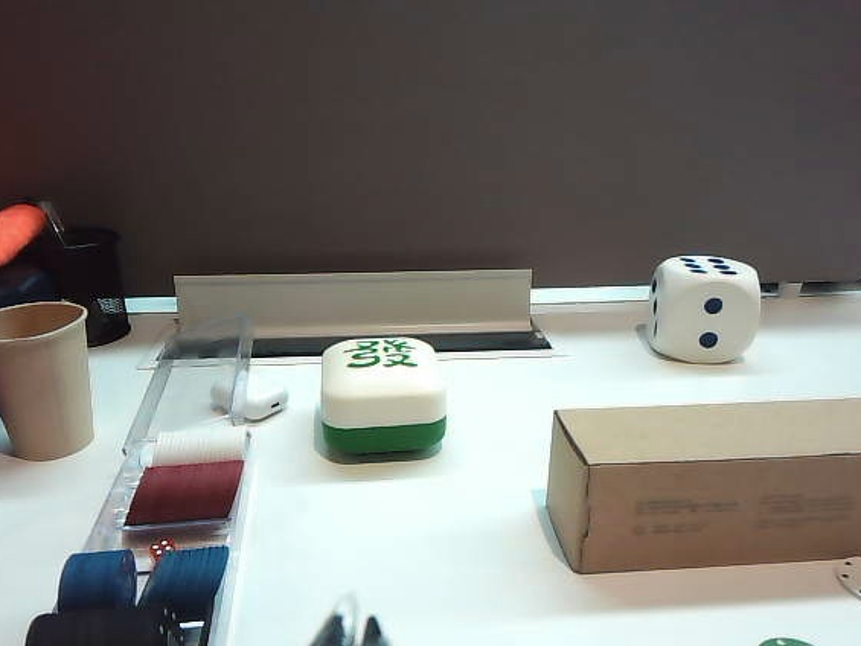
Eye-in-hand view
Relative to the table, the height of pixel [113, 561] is 4.1 cm.
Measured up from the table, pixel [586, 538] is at 2.2 cm.
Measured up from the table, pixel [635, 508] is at 3.9 cm.
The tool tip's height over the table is 17.6 cm.
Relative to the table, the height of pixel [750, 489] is 4.7 cm.
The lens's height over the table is 24.9 cm.
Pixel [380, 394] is 5.1 cm above the table.
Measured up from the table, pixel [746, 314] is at 4.7 cm.
